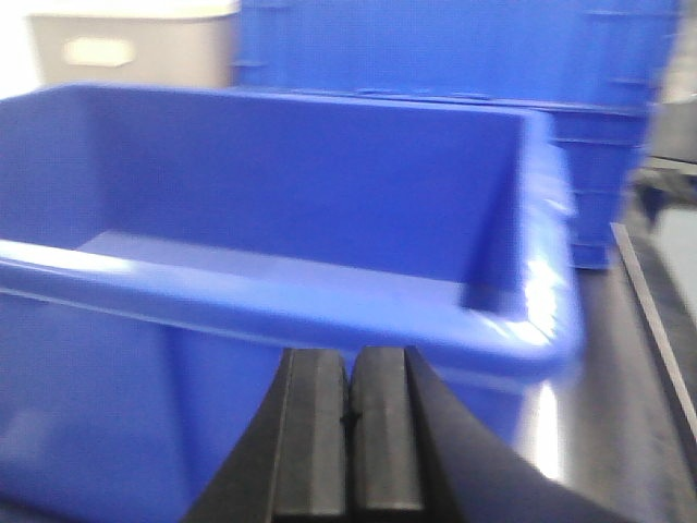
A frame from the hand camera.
The point at [259, 101] is farther from the camera than the point at [243, 410] by 12in.
The distance separating the point at [72, 130] and the point at [220, 403] is roughly 18in.
The camera depth at the point at [203, 505] is 3in.
